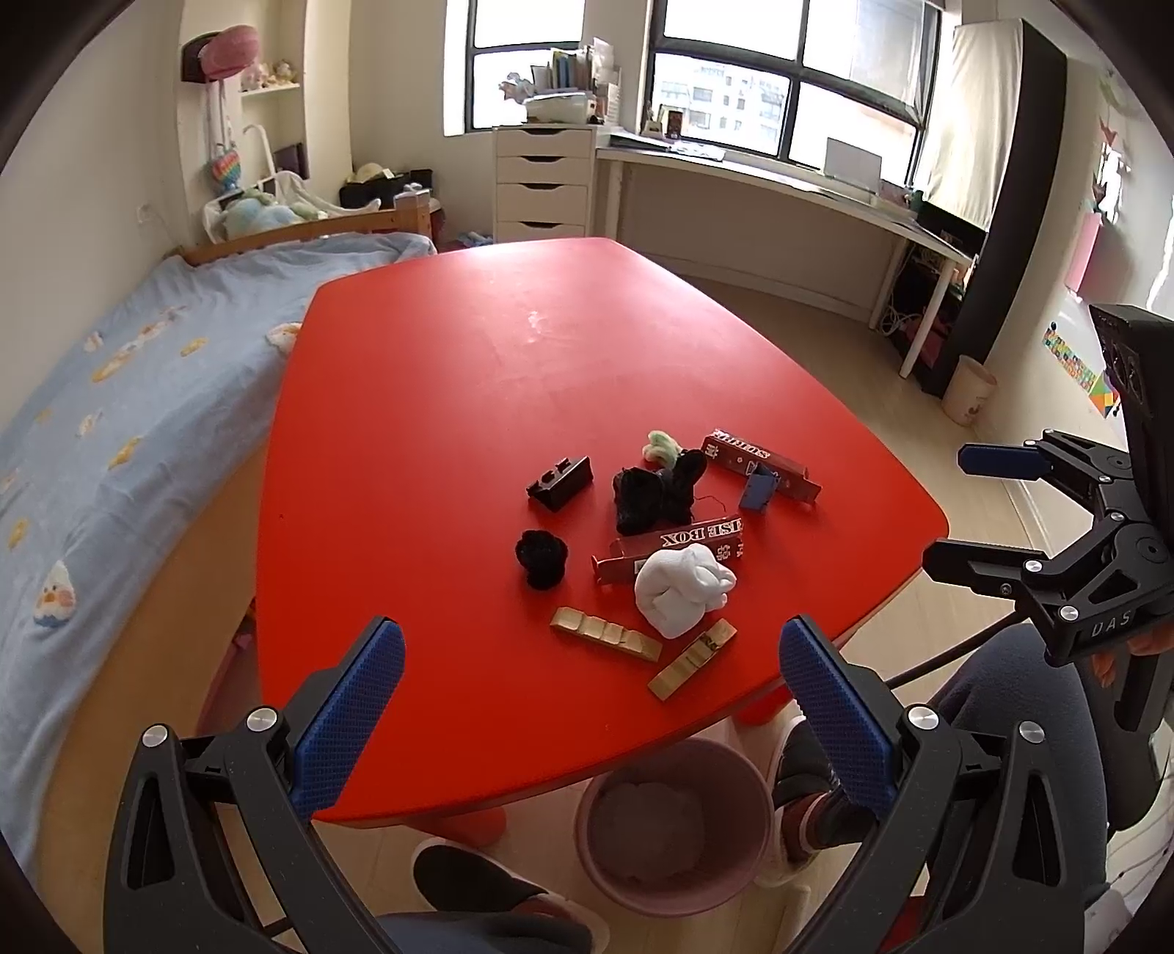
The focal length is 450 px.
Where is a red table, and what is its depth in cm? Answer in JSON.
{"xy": [478, 382], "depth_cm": 38.1}
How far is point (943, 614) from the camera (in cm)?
77.1
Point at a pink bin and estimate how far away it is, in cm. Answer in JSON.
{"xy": [676, 823], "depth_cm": 50.2}
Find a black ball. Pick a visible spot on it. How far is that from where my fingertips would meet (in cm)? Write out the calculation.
Where the fingertips would meet: pixel (591, 615), depth ≈ 13.1 cm
Black ball: pixel (541, 558), depth ≈ 24.2 cm
Ahead = object depth - fingertip depth = 24.2 - 13.1 = 11.1 cm
Right of the fingertips ≈ -2.7 cm
Down from the fingertips ≈ -0.2 cm
Total distance = √(ahead² + right² + down²) = √(11.1² + (-2.7)² + (-0.2)²) = 11.4 cm
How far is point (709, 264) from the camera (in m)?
1.857
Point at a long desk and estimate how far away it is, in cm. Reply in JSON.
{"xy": [808, 191], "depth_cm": 107.6}
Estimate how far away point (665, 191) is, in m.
1.642
